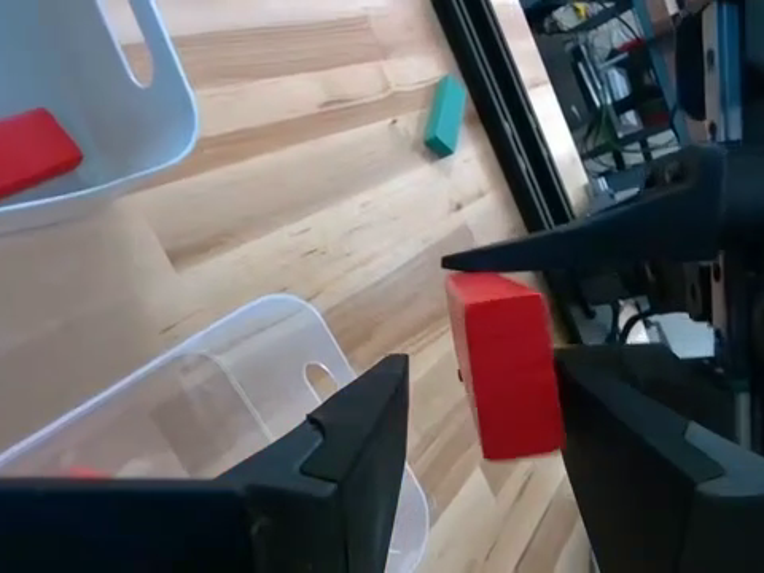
From the middle of the image, which direction, right or left, should a sideways sweep go so that it reaches the border having never met the orange-red block at pixel column 10, row 153?
a: left b: right
Answer: b
Suppose the camera were aimed squarely at the green block at pixel column 451, row 96. Which way, right or left, should it pan to center the orange-red block at pixel column 10, row 153?
a: right b: left
Answer: b
Does the orange-red block at pixel column 10, row 153 fail to be farther from the lens than the green block at pixel column 451, row 96?
a: no b: yes
Answer: b
